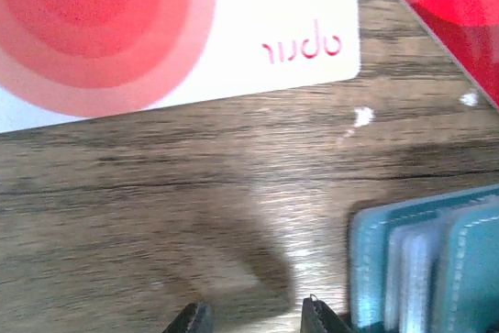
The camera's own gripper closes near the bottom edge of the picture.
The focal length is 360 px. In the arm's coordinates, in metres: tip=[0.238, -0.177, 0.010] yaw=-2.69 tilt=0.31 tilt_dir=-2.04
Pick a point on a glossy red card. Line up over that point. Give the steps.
Glossy red card: pixel (484, 14)
Where the gripper would land: (252, 312)
Error right in the image ~ 0.062 m
Error up in the image ~ 0.078 m
Image right, in the arm's axes = (cos(yaw), sin(yaw)) = (cos(-2.69), sin(-2.69)) = (-0.900, -0.436)
Image up, in the arm's axes = (-sin(yaw), cos(yaw)) = (0.436, -0.900)
Move = error right * image right + error up * image up = 0.062 * (-0.900, -0.436) + 0.078 * (0.436, -0.900) = (-0.022, -0.097) m
Goal = tip + move = (0.238, -0.177) + (-0.022, -0.097) = (0.216, -0.274) m
Distance to move = sqrt((-0.022)**2 + (-0.097)**2) = 0.099 m
Lined up to begin with (within 0.02 m)? 0.099 >= 0.02, so no
